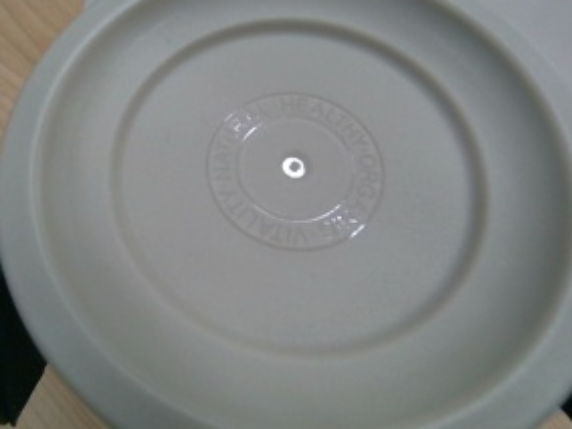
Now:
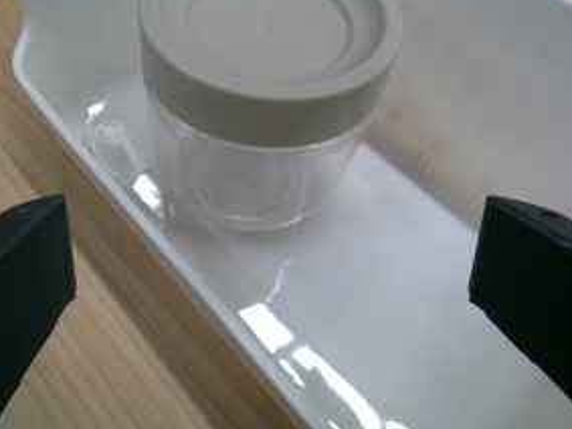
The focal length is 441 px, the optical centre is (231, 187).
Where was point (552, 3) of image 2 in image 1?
out of view
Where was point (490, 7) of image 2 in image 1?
out of view
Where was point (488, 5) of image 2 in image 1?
out of view
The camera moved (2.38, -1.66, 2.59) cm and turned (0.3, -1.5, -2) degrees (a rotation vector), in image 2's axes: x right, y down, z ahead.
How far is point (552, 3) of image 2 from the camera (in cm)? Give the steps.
In image 1: out of view, so can't triangulate
Depth by eye ≈ 14.5 cm
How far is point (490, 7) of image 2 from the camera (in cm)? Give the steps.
In image 1: out of view, so can't triangulate
Depth by eye ≈ 15.8 cm
